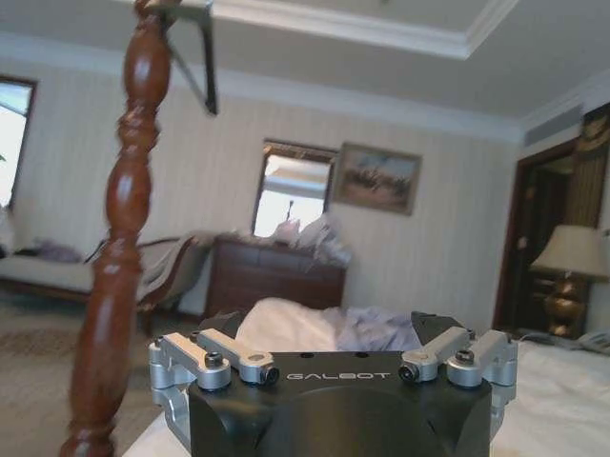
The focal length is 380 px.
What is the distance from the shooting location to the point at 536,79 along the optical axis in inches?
115.97

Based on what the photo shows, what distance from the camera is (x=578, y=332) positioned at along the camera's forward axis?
7.919 feet

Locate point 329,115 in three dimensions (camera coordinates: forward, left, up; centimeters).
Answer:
(376.9, -22.0, 117.9)

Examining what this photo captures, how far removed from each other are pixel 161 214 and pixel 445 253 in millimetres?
2844

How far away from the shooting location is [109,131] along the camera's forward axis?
372.8cm

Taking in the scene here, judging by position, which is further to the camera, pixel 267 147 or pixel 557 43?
pixel 267 147

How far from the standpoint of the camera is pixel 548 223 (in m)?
3.40

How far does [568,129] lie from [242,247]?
9.405 ft

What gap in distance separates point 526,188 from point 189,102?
3436 mm

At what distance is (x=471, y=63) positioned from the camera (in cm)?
286.6

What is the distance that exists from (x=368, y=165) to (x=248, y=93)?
4.606 ft

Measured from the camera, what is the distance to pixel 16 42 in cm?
375.1

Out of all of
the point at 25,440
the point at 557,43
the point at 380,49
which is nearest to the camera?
the point at 25,440

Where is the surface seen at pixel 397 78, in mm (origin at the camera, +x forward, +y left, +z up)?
(3310, -801, 1368)

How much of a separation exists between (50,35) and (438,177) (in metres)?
4.04

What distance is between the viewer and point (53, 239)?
3666mm

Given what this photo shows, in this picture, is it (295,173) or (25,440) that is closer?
(25,440)

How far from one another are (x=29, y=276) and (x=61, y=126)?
5.380 ft

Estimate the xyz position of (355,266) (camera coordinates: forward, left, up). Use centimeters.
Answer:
(371.5, -48.0, -32.9)

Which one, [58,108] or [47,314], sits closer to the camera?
[47,314]

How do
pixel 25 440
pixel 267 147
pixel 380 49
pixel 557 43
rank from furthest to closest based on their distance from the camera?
pixel 267 147 → pixel 380 49 → pixel 557 43 → pixel 25 440

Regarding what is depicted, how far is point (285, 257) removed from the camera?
322.8cm

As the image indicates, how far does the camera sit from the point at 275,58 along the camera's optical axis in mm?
3315
